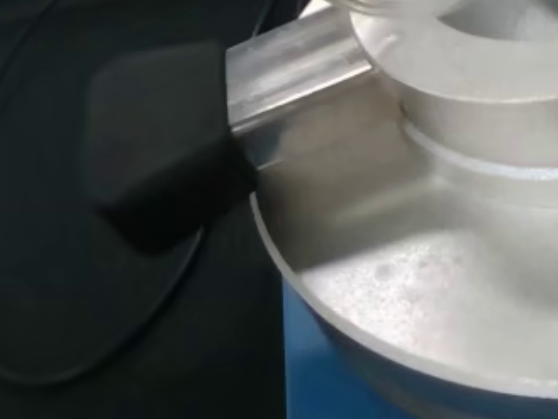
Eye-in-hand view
From the viewpoint of this photo, the silver metal block at pixel (540,172) is seventeen centimetres away.
The surface at (223,321) is farther from the camera than the surface at (333,170) by twelve centimetres.
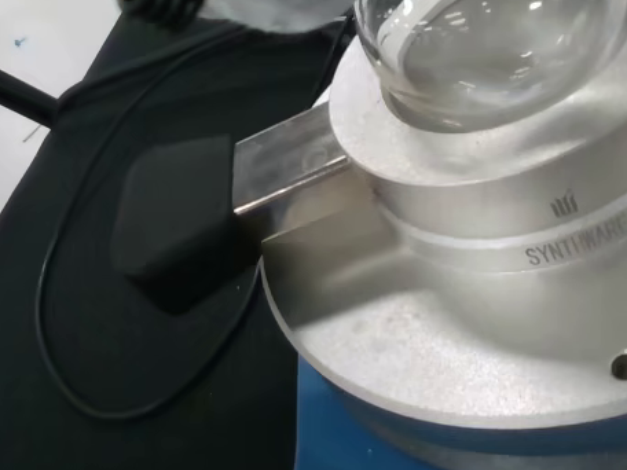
From the viewpoint of this photo, the black knob at pixel (179,221) is nineteen centimetres away.
